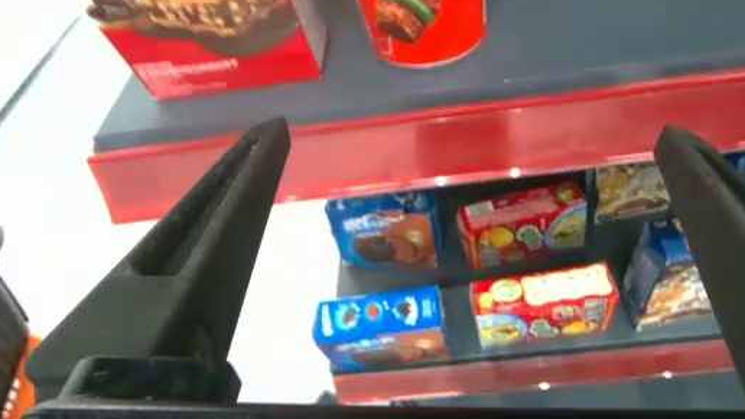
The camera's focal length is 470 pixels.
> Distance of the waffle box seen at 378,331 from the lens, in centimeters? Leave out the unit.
44.9
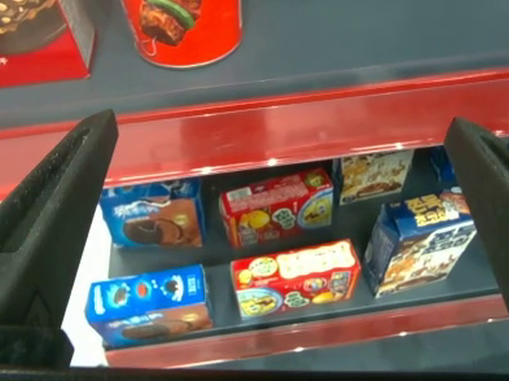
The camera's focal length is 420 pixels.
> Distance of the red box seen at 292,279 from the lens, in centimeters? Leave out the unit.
45.7
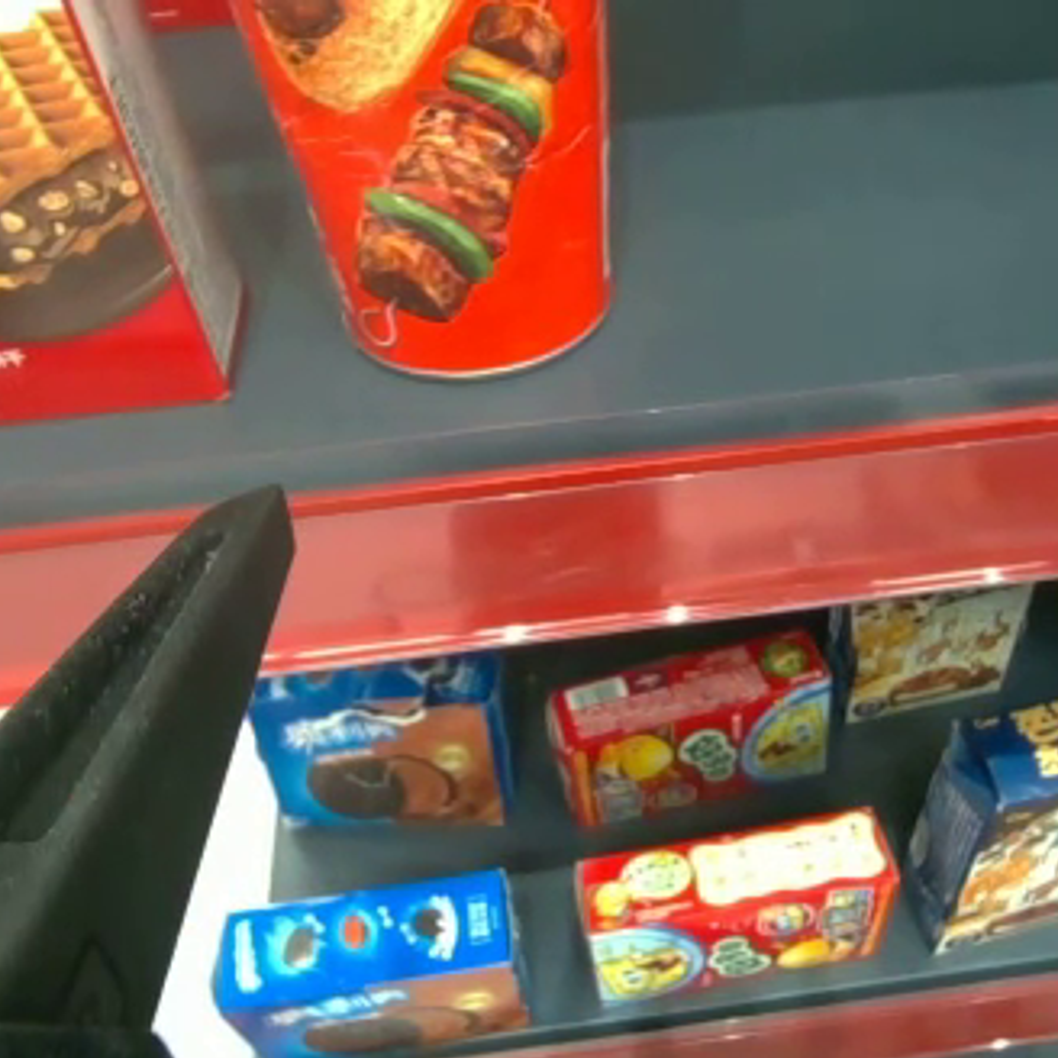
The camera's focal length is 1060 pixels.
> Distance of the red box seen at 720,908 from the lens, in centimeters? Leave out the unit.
45.6
